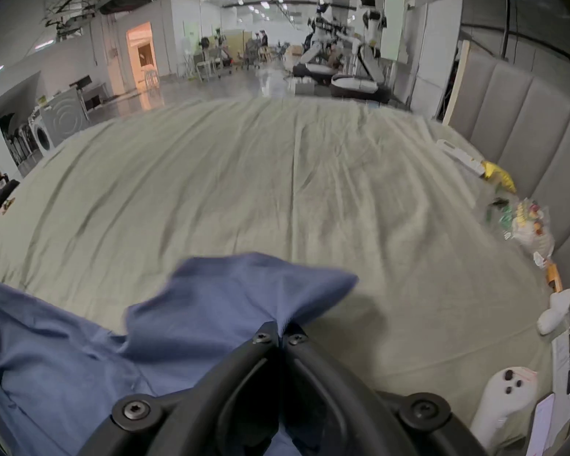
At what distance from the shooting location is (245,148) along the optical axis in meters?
0.379

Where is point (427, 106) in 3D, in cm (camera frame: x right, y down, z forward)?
(172.9, -149.1, 185.4)

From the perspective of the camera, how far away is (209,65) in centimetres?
381.2

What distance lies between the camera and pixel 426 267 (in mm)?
214

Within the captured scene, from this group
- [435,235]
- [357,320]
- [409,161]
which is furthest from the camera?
[409,161]

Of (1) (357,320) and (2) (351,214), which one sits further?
(2) (351,214)

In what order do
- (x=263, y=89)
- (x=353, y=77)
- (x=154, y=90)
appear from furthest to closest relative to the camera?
(x=154, y=90) > (x=263, y=89) > (x=353, y=77)

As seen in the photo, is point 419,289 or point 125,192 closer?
point 419,289

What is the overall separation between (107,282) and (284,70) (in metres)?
5.671

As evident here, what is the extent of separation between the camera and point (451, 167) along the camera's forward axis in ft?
1.242

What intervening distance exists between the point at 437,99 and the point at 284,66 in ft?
15.132

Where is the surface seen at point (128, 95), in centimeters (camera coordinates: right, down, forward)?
(-460.0, -399.9, 418.1)

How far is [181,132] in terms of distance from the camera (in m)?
0.452

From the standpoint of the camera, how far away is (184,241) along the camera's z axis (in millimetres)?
233

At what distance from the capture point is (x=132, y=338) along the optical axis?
0.131 meters

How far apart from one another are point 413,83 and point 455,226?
3258 mm

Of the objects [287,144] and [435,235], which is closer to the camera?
[435,235]

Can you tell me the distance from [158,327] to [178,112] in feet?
2.309

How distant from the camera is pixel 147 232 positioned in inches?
9.41

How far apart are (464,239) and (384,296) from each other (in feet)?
0.615

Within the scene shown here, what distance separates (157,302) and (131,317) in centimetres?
3.2

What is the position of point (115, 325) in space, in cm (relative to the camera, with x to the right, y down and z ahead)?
(-18.1, 10.2, 15.6)

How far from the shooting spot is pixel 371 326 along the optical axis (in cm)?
17.3
